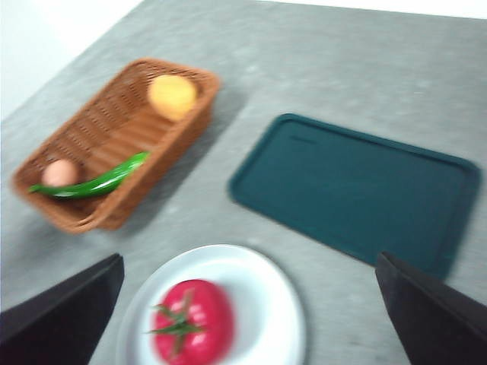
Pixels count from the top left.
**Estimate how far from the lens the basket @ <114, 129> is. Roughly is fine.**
Looks like 56cm.

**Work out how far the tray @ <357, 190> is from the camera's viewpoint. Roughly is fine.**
Depth: 40cm.

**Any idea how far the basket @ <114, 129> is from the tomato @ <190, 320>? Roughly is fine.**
I'd say 38cm.

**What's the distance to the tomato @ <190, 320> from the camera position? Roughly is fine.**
30cm from the camera.

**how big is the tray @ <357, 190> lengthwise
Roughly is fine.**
I'd say 26cm.

